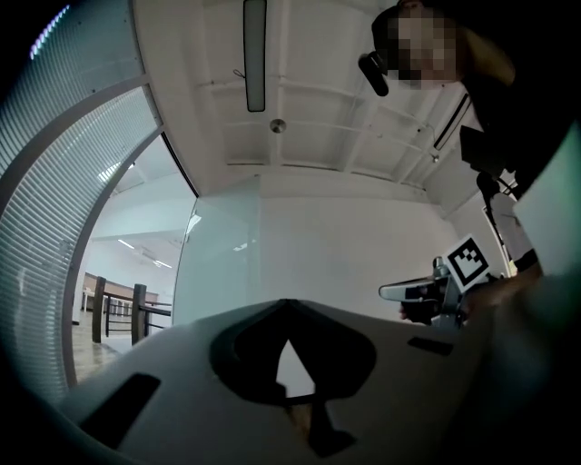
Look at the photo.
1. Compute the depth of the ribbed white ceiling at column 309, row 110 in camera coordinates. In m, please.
1.78 m
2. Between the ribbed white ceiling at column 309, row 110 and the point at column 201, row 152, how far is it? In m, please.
1.77 m
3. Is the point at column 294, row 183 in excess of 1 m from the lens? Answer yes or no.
yes
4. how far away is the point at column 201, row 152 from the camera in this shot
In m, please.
1.45 m
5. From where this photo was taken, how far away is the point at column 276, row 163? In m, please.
2.52 m
